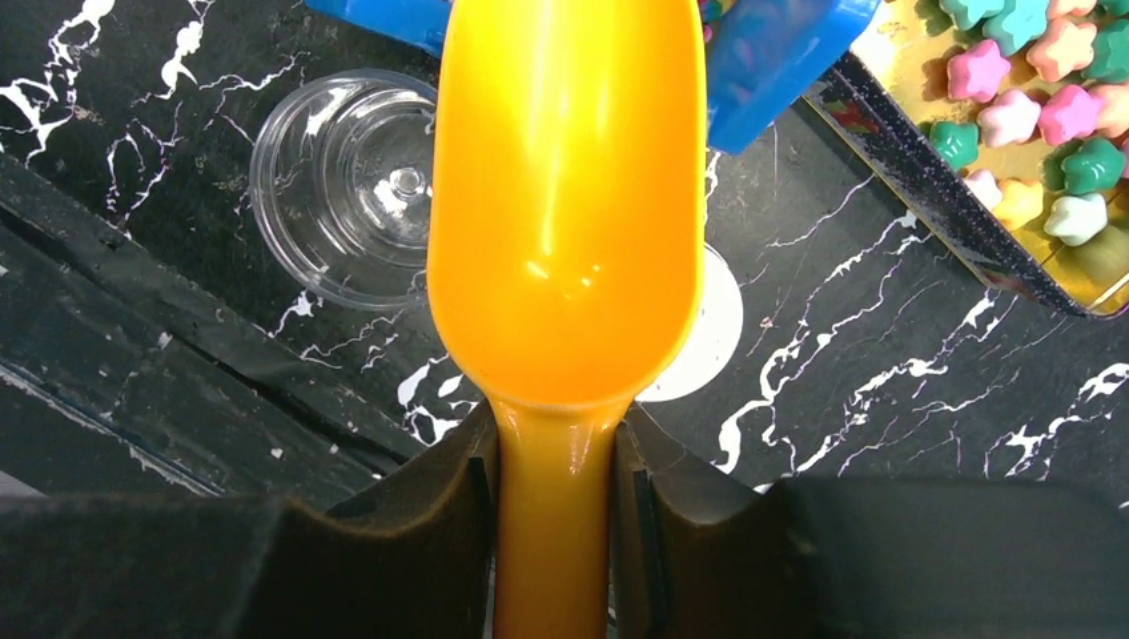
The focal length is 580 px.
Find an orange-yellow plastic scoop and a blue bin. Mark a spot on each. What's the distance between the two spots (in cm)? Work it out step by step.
Orange-yellow plastic scoop: at (566, 245), depth ~ 11.7 cm
Blue bin: at (782, 39), depth ~ 15.1 cm
Gap in the image plane ~ 8.2 cm
Depth gap = 15.1 - 11.7 = 3.4 cm
Distance = sqrt(gap in the image plane**2 + depth gap**2) = sqrt(8.2**2 + 3.4**2) = 8.9 cm
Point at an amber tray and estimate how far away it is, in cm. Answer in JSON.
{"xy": [880, 99], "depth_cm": 20.2}
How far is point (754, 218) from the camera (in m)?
0.268
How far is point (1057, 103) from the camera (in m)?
0.240
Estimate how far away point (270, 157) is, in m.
0.248
